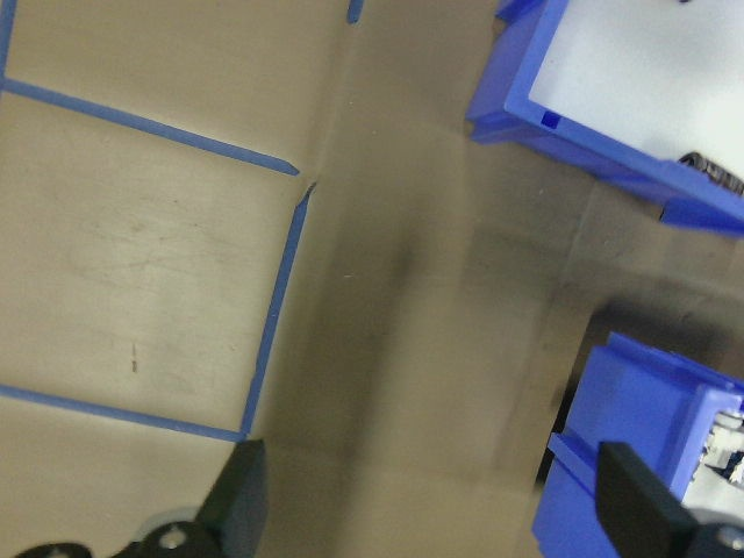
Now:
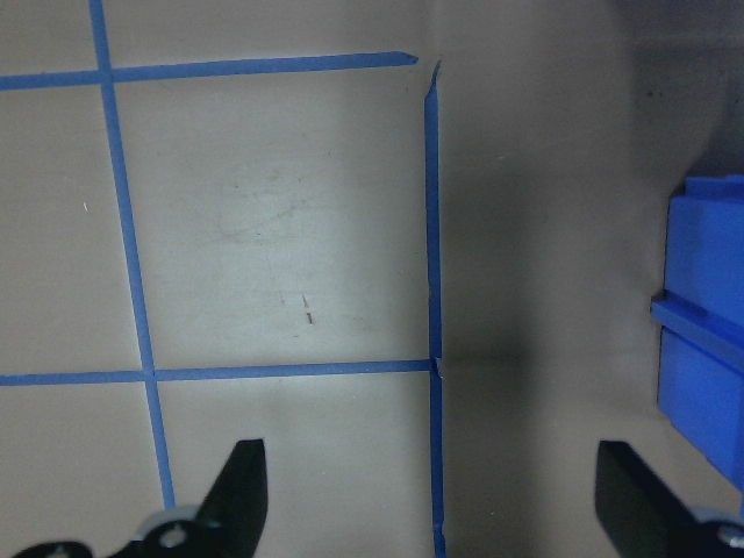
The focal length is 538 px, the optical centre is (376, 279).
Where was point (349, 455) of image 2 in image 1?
hidden
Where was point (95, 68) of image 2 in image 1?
out of view
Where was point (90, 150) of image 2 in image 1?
out of view
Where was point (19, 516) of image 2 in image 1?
out of view
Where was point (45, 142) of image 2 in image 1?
out of view
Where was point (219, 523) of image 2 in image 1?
on the gripper
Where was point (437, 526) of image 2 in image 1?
out of view
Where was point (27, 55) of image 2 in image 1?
out of view
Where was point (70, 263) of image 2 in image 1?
out of view
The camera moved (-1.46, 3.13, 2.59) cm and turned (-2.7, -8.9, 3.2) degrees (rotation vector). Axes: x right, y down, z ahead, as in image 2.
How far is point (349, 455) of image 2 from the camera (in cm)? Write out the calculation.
In image 1: hidden, so can't triangulate
Estimated depth ≈ 46.7 cm
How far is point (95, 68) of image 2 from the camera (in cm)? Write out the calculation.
In image 1: out of view, so can't triangulate
Estimated depth ≈ 40.2 cm
